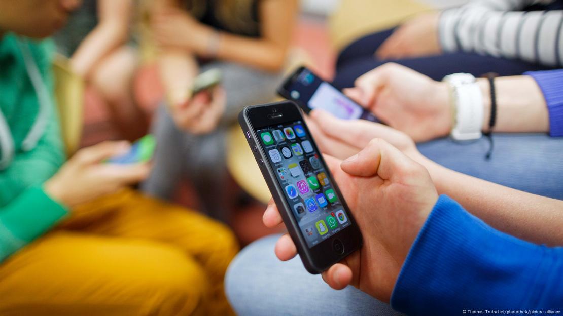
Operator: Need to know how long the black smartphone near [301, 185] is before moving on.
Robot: 12.7 centimetres.
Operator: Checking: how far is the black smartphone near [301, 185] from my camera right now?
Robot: 27.3 centimetres.
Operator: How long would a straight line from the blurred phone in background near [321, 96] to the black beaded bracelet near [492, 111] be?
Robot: 14.2 centimetres.
